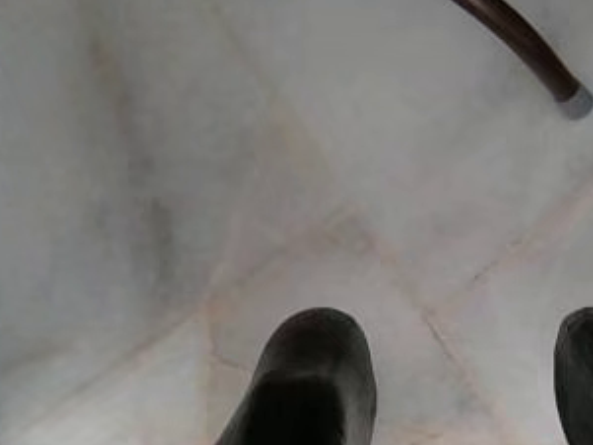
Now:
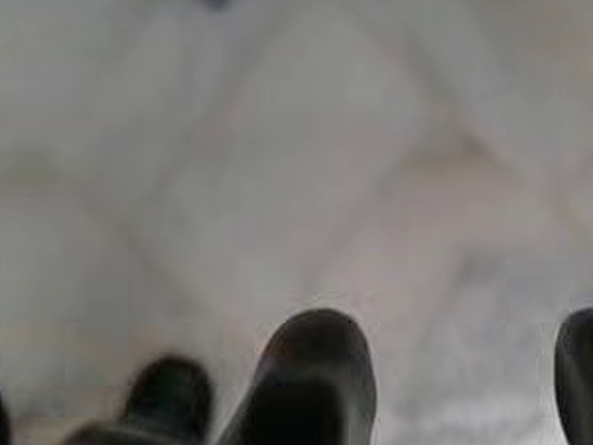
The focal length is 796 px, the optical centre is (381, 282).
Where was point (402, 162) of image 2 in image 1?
out of view
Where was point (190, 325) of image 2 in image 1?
[469, 426]
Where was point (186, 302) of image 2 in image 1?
[470, 402]
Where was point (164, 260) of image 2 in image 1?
[459, 356]
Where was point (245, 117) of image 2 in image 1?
[571, 231]
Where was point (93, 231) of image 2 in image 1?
[397, 310]
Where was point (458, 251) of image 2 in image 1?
out of view
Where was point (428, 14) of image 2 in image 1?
out of view
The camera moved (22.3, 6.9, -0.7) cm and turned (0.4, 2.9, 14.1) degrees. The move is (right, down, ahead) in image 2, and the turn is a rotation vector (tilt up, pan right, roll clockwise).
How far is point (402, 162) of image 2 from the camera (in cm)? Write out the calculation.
Same point in image 1: out of view, so can't triangulate
Depth: about 67.4 cm
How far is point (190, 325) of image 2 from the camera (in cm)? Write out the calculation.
Same point in image 1: (469, 426)
Lens distortion: small
Without the rotation = (469, 426) rotated by (-0.4, -2.9, -14.1) degrees = (462, 410)
Shift in x = 462 - 190 = 272 px
Pixels from centre = 462 - 381 = 81 px
Depth = (focal length * move right - pixels from centre * move ahead) / shift = (796 * 22.3 - 81 * (-0.7)) / 272 = (17750.8 - (-56.7)) / 272 = 17807.5 / 272 = 65.5 cm
